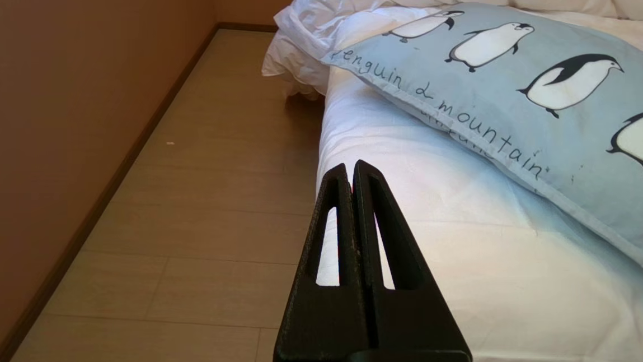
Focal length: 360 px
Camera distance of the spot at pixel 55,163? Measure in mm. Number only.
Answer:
965
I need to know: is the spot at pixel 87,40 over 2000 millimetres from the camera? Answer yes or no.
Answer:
no
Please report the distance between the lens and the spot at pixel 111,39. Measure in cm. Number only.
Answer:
120.3
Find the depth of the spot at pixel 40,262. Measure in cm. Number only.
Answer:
92.9
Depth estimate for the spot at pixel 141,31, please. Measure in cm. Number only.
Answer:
139.9
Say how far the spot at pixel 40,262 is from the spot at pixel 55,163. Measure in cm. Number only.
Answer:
26.5
